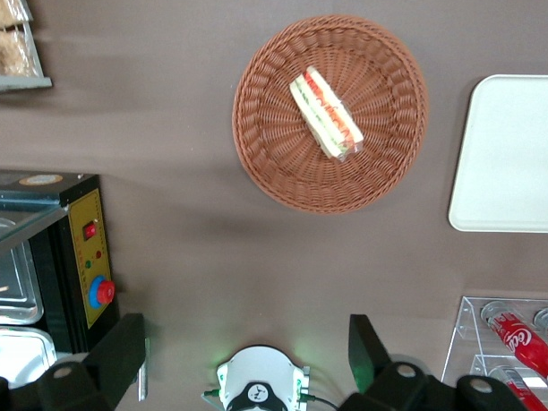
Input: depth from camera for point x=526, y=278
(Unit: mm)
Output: 661
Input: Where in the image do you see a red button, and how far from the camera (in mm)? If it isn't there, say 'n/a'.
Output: x=89, y=230, 595 mm
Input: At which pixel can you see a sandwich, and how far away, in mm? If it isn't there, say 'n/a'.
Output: x=326, y=114, 483 mm
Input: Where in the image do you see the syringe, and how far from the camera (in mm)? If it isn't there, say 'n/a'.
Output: n/a
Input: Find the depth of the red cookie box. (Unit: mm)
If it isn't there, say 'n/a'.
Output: n/a
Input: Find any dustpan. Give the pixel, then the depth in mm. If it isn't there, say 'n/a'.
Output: n/a
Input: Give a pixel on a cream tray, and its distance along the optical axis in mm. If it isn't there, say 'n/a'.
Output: x=515, y=149, 580 mm
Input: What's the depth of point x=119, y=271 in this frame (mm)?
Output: 689
